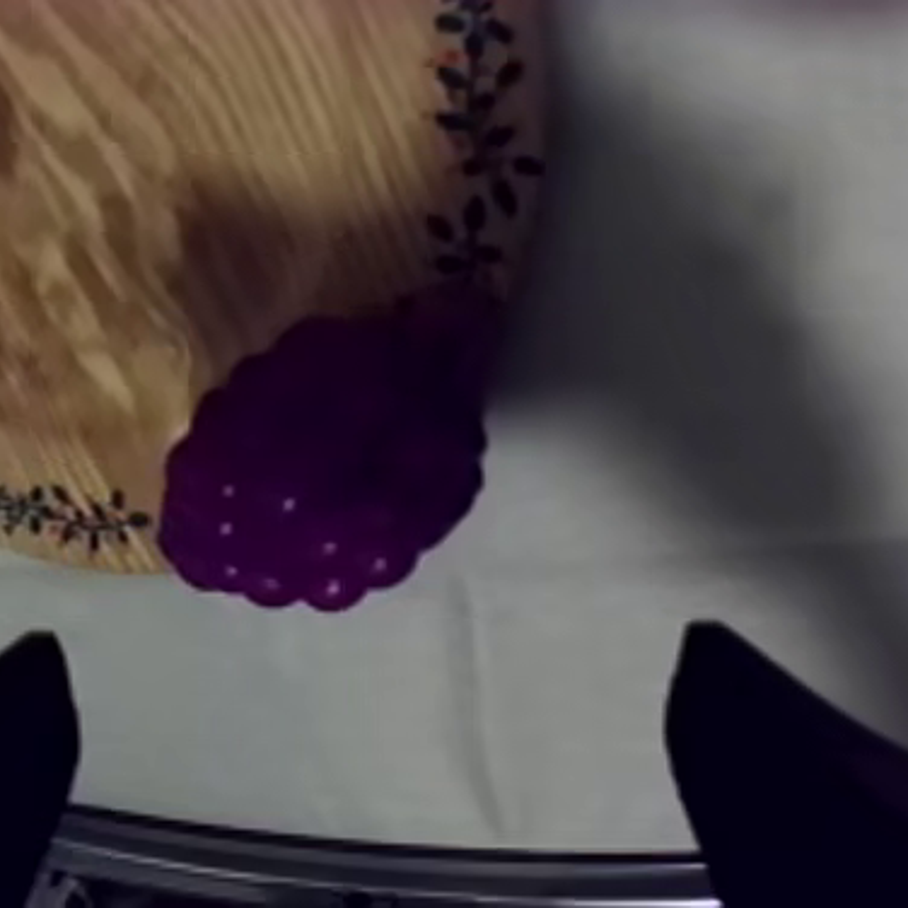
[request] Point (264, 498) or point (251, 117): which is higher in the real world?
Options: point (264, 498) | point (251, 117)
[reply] point (264, 498)
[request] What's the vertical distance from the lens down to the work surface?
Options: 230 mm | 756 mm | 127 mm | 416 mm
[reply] 230 mm
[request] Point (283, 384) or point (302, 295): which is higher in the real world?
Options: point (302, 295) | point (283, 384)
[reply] point (283, 384)
